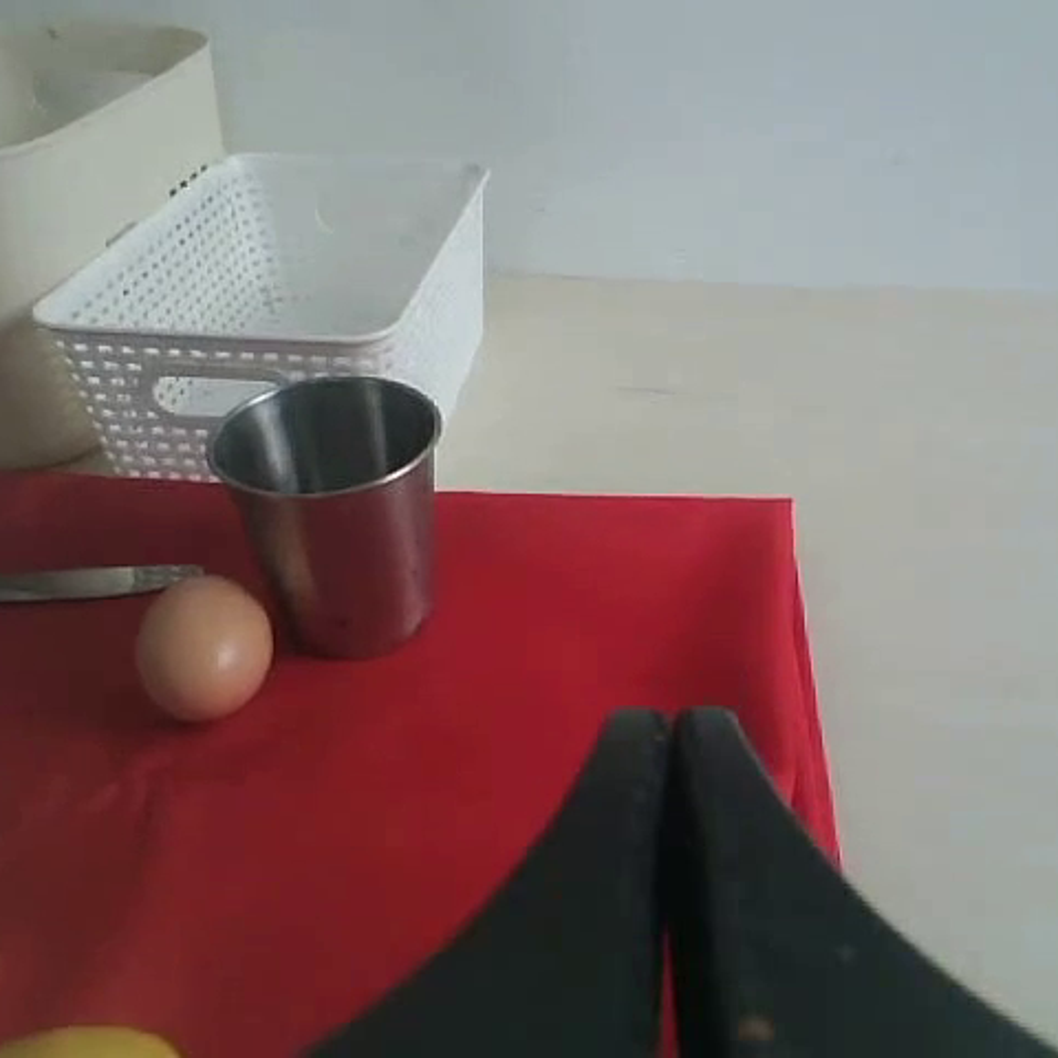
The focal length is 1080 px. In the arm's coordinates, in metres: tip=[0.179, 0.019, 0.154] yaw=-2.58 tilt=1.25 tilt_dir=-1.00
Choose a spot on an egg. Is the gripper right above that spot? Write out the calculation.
Egg: pixel (206, 633)
Spot straight below the gripper: below the picture
Gap right in the picture ≈ -0.149 m
Gap up in the picture ≈ 0.175 m
Picture right, in the arm's axes = (cos(yaw), sin(yaw)) = (cos(-2.58), sin(-2.58)) = (-0.846, -0.533)
Picture up, in the arm's axes = (-sin(yaw), cos(yaw)) = (0.533, -0.846)
Move = gap right · picture right + gap up · picture up = -0.149 · (-0.846, -0.533) + 0.175 · (0.533, -0.846) = (0.219, -0.069) m
Target = tip + move = (0.179, 0.019) + (0.219, -0.069) = (0.398, -0.050) m
Length of the move = √(0.219² + (-0.069)²) = 0.230 m
Lined up (within 0.02 m)? 0.230 ≥ 0.02, so no
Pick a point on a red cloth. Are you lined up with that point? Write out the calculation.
Red cloth: pixel (219, 887)
Spot straight below the gripper: below the picture
Gap right in the picture ≈ -0.128 m
Gap up in the picture ≈ 0.102 m
Picture right, in the arm's axes = (cos(yaw), sin(yaw)) = (cos(-2.58), sin(-2.58)) = (-0.846, -0.533)
Picture up, in the arm's axes = (-sin(yaw), cos(yaw)) = (0.533, -0.846)
Move = gap right · picture right + gap up · picture up = -0.128 · (-0.846, -0.533) + 0.102 · (0.533, -0.846) = (0.163, -0.018) m
Target = tip + move = (0.179, 0.019) + (0.163, -0.018) = (0.342, 0.001) m
Length of the move = √(0.163² + (-0.018)²) = 0.164 m
Lined up (within 0.02 m)? 0.164 ≥ 0.02, so no
